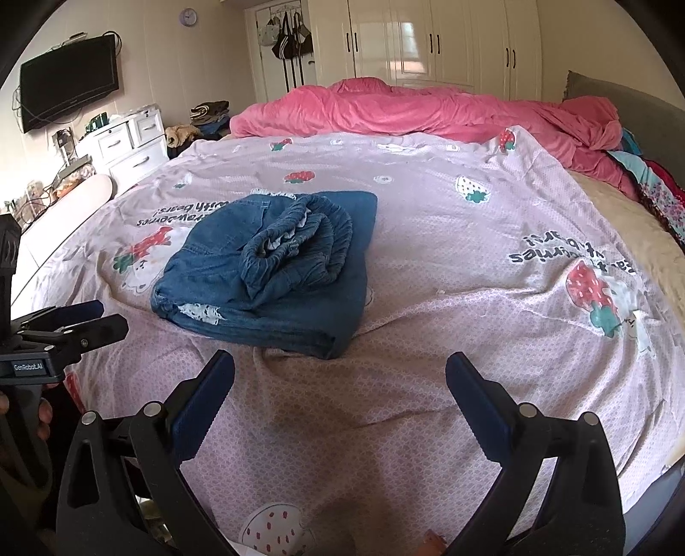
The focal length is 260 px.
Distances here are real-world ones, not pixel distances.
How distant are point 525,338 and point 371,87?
1.61m

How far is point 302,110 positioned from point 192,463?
35.52 inches

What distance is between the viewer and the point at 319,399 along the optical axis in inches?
5.80

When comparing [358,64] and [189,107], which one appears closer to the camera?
[189,107]

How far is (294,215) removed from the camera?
21.5 centimetres

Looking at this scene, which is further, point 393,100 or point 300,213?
point 393,100

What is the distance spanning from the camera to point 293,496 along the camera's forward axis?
0.355 ft

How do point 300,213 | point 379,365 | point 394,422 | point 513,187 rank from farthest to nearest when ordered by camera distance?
point 513,187 → point 300,213 → point 379,365 → point 394,422

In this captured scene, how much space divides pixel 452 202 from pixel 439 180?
0.08 metres

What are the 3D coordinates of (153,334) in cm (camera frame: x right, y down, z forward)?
(-18.0, 5.1, 20.2)

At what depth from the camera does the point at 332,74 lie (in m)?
2.04

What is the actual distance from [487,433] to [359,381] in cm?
9.9

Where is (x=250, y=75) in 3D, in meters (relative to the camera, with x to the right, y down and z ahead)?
(-1.148, -2.644, 2.448)

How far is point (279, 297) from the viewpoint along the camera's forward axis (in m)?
0.20

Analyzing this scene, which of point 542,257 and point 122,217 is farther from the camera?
point 122,217

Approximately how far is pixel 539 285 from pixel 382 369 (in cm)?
17.7

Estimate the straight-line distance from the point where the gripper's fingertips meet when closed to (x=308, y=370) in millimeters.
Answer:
47

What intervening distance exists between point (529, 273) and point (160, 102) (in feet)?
8.06

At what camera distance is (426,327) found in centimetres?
18.5

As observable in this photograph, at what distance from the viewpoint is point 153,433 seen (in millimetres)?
51

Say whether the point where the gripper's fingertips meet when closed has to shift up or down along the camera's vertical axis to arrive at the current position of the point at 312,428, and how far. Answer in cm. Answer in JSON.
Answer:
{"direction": "down", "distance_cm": 4.9}

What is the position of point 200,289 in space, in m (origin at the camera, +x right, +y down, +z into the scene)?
(-0.103, 0.006, 0.173)

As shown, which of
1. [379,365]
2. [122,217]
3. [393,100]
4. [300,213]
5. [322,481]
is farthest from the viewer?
[393,100]

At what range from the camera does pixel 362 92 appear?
78.1cm

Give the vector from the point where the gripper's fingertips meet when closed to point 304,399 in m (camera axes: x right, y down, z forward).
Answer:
(-0.023, 0.035, 0.017)

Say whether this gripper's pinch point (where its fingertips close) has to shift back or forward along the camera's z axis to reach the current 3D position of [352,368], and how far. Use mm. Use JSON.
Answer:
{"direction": "forward", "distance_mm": 35}

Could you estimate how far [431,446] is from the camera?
12.1 cm
